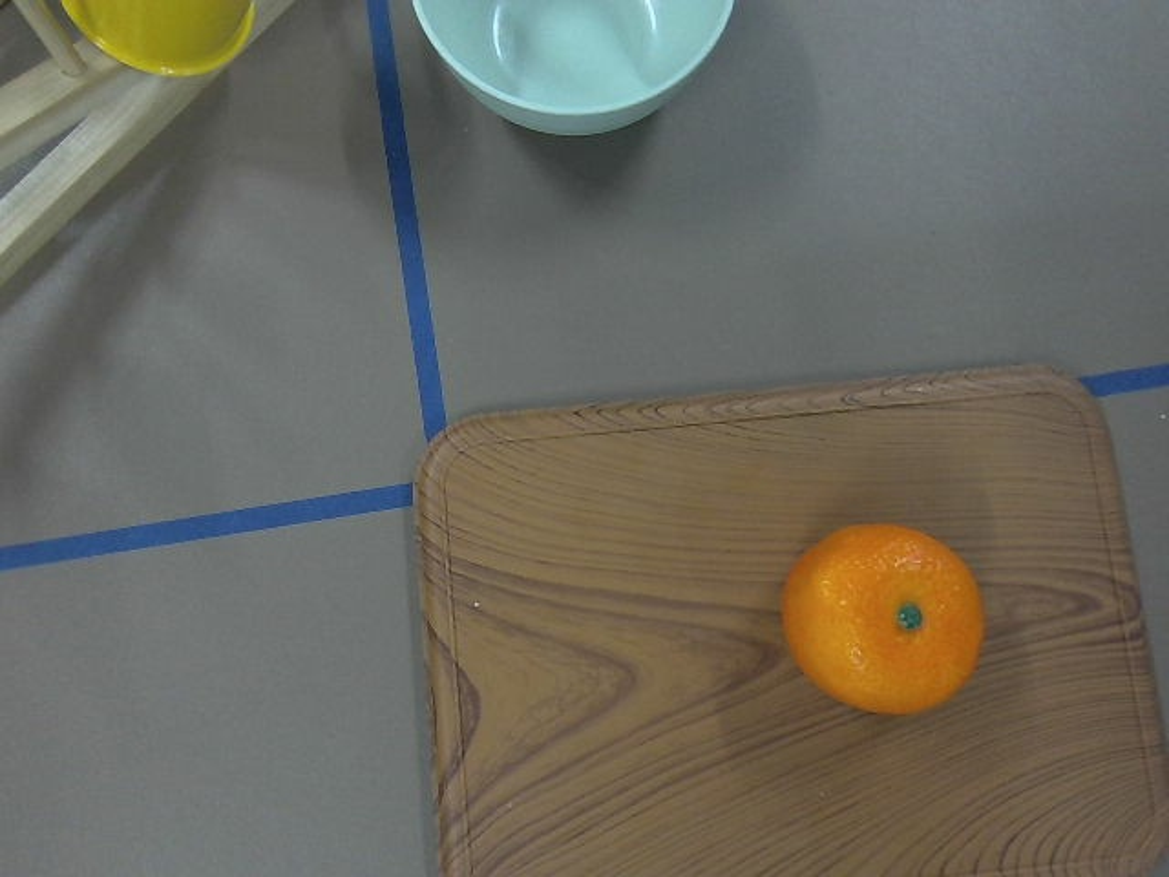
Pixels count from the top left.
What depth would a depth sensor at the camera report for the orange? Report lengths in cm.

30.2

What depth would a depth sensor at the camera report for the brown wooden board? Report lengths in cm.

33.9

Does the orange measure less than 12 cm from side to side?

Yes.

